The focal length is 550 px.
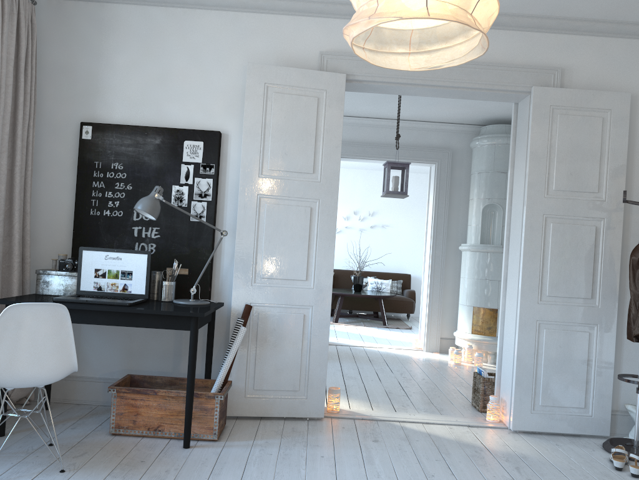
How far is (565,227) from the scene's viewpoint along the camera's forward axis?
3743 millimetres

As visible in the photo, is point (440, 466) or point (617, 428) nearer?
point (440, 466)

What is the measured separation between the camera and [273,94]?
367 centimetres

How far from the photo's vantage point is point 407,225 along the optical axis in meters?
10.8

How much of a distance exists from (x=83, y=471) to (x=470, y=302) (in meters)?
4.70

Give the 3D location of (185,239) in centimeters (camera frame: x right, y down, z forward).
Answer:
(-91, -7, 375)

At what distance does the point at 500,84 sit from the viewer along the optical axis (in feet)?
12.4

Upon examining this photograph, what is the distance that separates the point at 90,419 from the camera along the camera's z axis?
3.47m

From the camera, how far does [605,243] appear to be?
12.3 feet

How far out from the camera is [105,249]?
341 centimetres

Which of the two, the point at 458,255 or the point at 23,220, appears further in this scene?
the point at 458,255

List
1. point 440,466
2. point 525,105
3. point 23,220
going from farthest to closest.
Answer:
point 525,105 > point 23,220 > point 440,466

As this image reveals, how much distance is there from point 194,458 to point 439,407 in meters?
2.07

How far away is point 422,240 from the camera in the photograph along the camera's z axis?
1084cm

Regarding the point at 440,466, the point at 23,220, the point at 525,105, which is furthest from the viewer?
the point at 525,105

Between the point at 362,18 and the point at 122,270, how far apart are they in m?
2.70

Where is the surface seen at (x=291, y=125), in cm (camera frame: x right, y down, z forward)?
(-18, -83, 369)

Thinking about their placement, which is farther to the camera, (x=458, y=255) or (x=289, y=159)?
(x=458, y=255)

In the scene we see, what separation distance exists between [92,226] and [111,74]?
1.05m

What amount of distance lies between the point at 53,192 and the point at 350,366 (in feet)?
10.5

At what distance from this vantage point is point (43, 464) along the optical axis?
274 centimetres

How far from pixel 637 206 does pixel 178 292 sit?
321 cm

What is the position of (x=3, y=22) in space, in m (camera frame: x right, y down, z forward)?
(-1.89, -1.36, 3.32)
